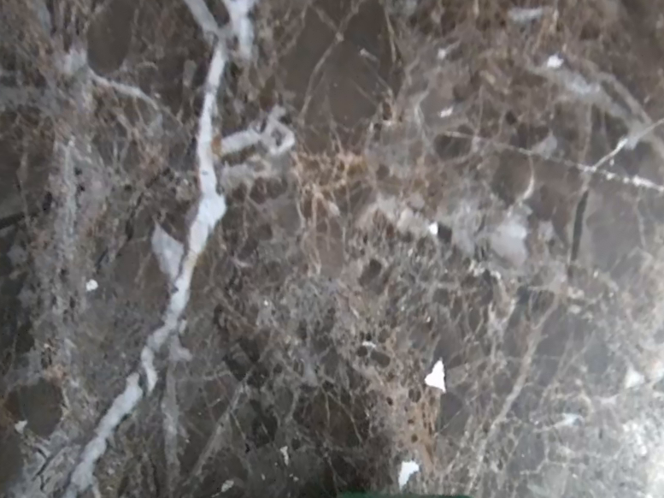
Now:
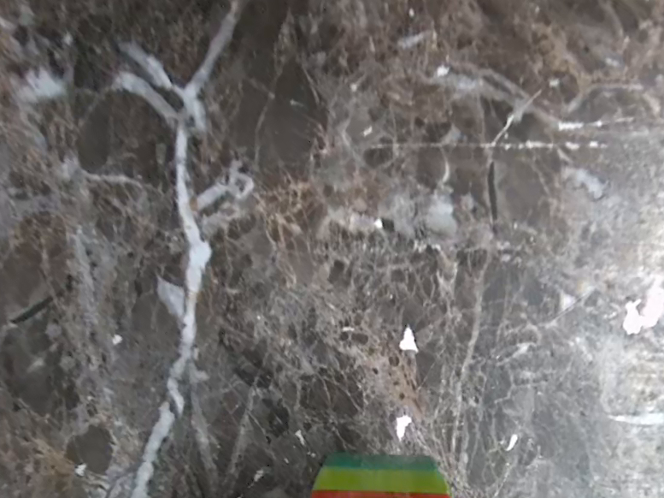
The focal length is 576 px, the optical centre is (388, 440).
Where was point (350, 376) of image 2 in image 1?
[359, 399]
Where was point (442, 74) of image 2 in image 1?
[553, 65]
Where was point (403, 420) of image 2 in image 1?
[409, 466]
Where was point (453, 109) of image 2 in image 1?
[556, 112]
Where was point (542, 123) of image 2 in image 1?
[658, 159]
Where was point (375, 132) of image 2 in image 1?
[455, 116]
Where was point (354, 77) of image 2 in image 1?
[445, 41]
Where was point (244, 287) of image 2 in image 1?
[257, 262]
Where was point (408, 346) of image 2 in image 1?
[435, 382]
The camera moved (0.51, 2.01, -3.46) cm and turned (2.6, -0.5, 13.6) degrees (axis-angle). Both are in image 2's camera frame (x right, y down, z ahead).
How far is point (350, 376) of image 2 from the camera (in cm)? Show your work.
In image 1: (359, 399)
Lens distortion: small
Corrected for the turn = (359, 399) rotated by (-2.6, 0.5, -13.6) degrees = (358, 432)
Parallax in y = 432 − 376 = 56 px
Pixels from centre = 432 − 440 = -8 px
Depth = (focal length × move down − pixels from centre × move ahead) / parallax = (576 × 2.01 − (-8) × (-3.46)) / 56 = (1157.76 − 27.68) / 56 = 1130.08 / 56 = 20.2 cm
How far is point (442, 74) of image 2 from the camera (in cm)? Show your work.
In image 1: (553, 65)
Lens distortion: small, but non-square pixels can throw off triangulation
Estimated depth ≈ 19.1 cm
